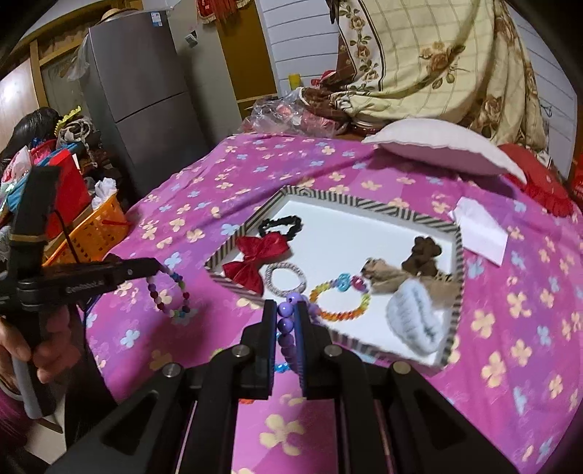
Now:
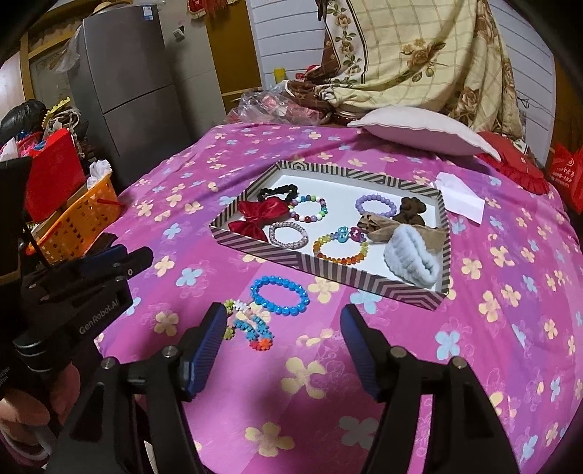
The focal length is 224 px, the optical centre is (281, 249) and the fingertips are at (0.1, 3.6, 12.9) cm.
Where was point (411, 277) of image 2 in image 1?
[411, 342]
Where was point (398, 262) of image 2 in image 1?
[399, 323]
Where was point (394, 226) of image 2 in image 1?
[400, 279]
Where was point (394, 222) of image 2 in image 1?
[402, 272]
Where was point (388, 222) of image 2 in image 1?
[395, 273]
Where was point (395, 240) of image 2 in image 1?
[399, 297]
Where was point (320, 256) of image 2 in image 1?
[314, 310]
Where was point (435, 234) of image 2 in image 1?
[447, 288]
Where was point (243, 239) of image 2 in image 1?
[236, 285]
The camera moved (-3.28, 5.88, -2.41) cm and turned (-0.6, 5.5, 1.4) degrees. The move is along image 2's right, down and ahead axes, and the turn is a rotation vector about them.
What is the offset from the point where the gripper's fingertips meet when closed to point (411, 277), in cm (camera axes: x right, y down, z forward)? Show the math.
In image 1: (411, 342)
Lens distortion: too large to triangulate
Depth ≈ 23.0 cm
Right of the camera ≈ 15.3 cm
Down from the camera ≈ 3.3 cm
Offset = (right, down, depth) - fingertips = (15.3, 3.3, 23.0) - (0.1, 3.6, 12.9) = (15.2, -0.3, 10.1) cm
Would the fingertips close on that exact spot? no
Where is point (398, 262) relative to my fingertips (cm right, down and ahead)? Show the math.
In image 1: (399, 323)
Lens distortion: too large to triangulate
Depth ≈ 24.2 cm
Right of the camera ≈ 14.1 cm
Down from the camera ≈ 1.6 cm
Offset = (right, down, depth) - fingertips = (14.1, 1.6, 24.2) - (0.1, 3.6, 12.9) = (14.0, -2.0, 11.3) cm
Would the fingertips close on that exact spot? no
